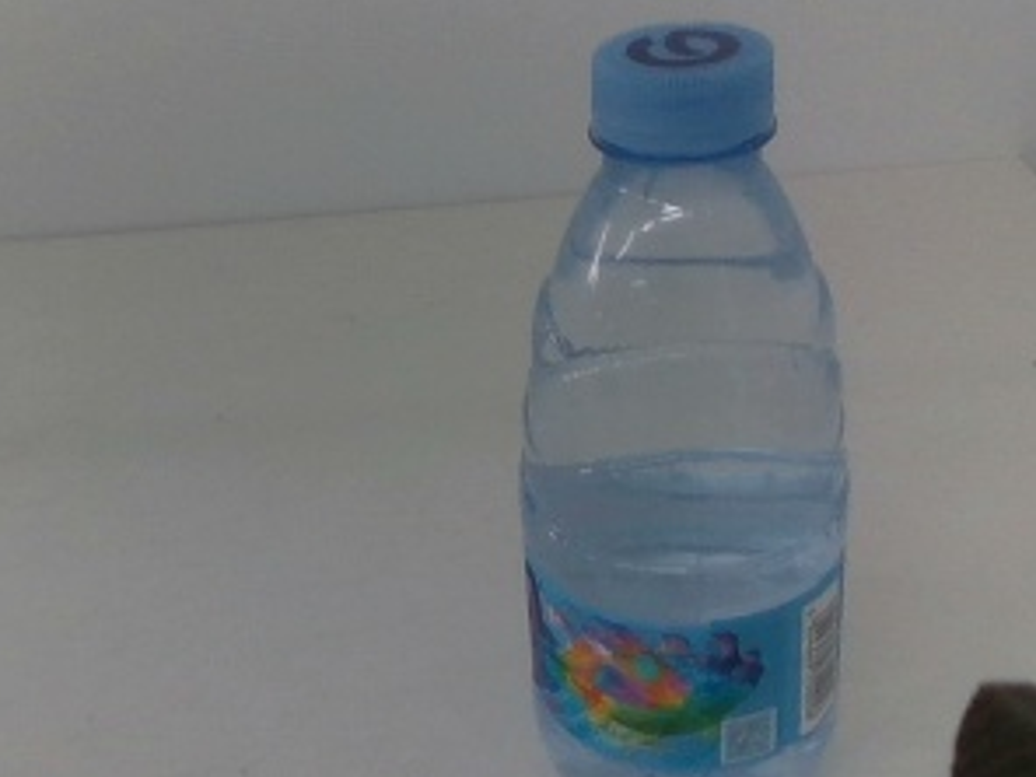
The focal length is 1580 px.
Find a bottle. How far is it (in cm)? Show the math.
Location: (684, 400)
Edges: (526, 428), (841, 428)
Size in pixels = 841 - 526 = 315 px
True size ≈ 5.8 cm
Depth = focal length * true size / size in pixels = 1580 * 5.8 / 315 = 29.1 cm
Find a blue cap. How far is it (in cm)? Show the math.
Location: (684, 71)
Edges: (593, 89), (771, 89)
Size in pixels = 771 - 593 = 178 px
True size ≈ 2.9 cm
Depth = focal length * true size / size in pixels = 1580 * 2.9 / 178 = 25.7 cm
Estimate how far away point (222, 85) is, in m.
0.620
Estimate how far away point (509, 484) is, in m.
0.459
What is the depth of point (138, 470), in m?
0.482
